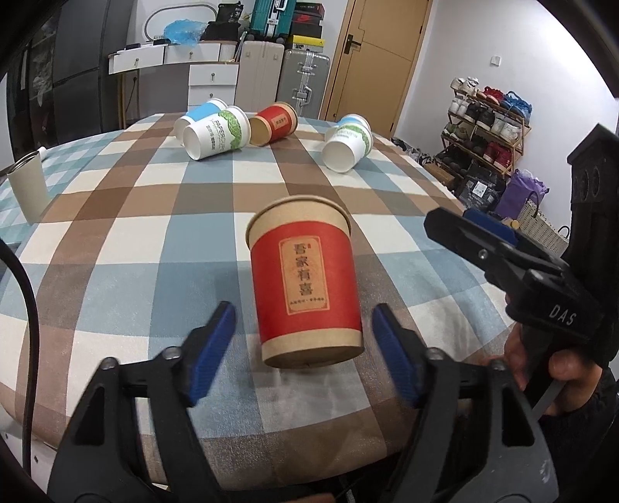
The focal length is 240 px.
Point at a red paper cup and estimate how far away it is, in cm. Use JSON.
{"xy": [306, 294], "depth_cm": 10.3}
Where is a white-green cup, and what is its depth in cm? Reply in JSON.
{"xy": [226, 130], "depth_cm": 30.1}
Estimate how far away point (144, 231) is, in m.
0.190
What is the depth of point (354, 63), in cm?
193.3
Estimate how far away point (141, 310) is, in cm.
13.5
